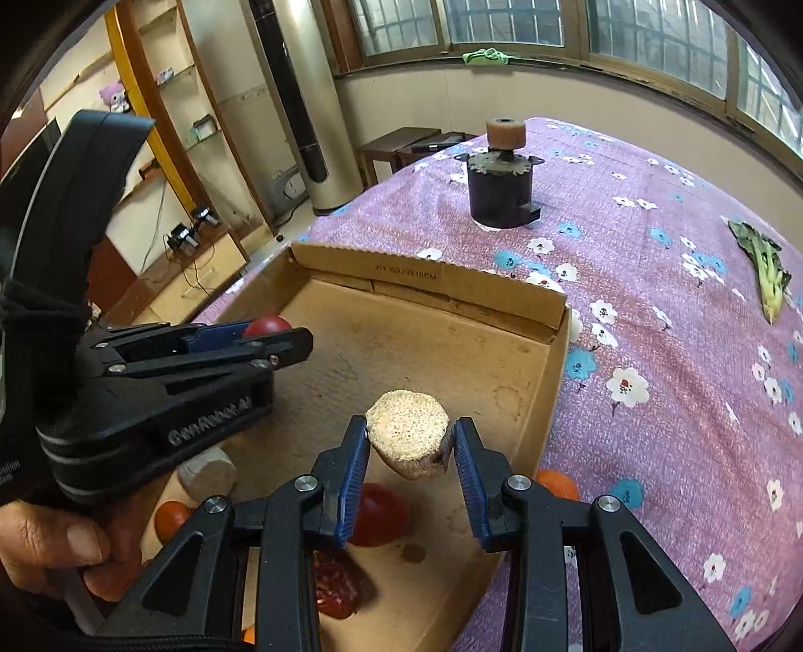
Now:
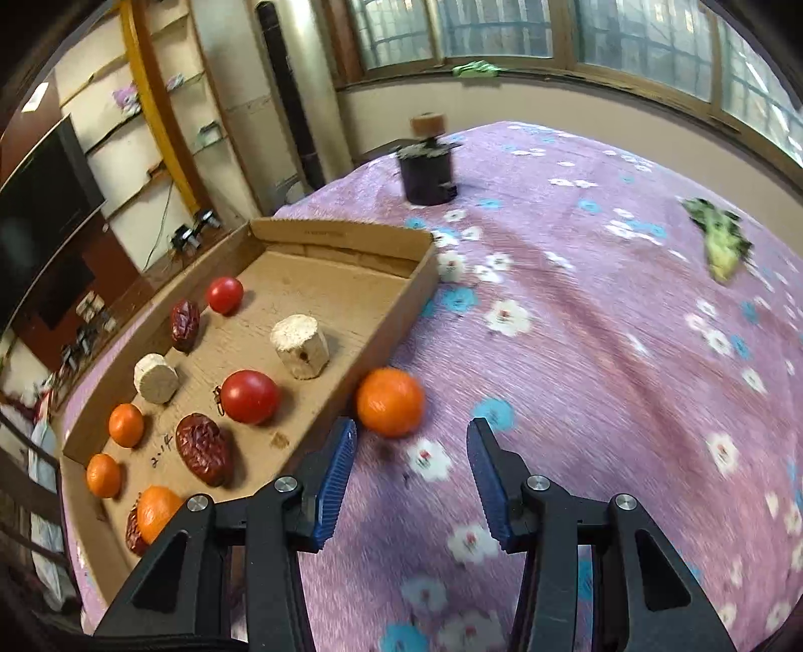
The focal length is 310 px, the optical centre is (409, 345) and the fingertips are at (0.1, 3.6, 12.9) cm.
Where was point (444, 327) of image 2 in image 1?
[571, 401]
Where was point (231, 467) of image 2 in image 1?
[360, 592]
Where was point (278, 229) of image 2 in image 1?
[336, 259]
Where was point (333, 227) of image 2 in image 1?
[422, 268]
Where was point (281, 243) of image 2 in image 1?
[338, 275]
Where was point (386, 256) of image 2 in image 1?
[499, 311]
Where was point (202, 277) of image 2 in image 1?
[237, 318]
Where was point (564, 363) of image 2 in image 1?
[675, 433]
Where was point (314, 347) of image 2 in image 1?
[446, 444]
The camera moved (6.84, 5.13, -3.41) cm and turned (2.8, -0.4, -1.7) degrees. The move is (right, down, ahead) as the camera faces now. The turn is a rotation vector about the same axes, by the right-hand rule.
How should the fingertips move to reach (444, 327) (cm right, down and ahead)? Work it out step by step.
Same point in image 1: (571, 401)
Lens distortion: too large to triangulate
Depth: about 18.3 cm
Right of the camera = (x - centre x) * depth / focal length = (444 - 409) * 18.3 / 310 = 2.1 cm
Down from the camera = (y - centre y) * depth / focal length = (327 - 345) * 18.3 / 310 = -1.1 cm
From the fingertips = (right, down, depth) - fingertips = (2.1, -1.1, 18.3) - (0.1, 3.6, 12.9) = (2.0, -4.7, 5.4) cm
Would the fingertips close on that exact spot? no
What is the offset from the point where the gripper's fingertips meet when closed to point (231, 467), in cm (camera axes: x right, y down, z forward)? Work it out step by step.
Same point in image 1: (360, 592)
Lens distortion: too large to triangulate
Depth: about 13.5 cm
Right of the camera: about -9.5 cm
Down from the camera: about 6.4 cm
From the fingertips = (right, down, depth) - fingertips = (-9.5, 6.4, 13.5) - (0.1, 3.6, 12.9) = (-9.6, 2.8, 0.6) cm
Would the fingertips close on that exact spot? no
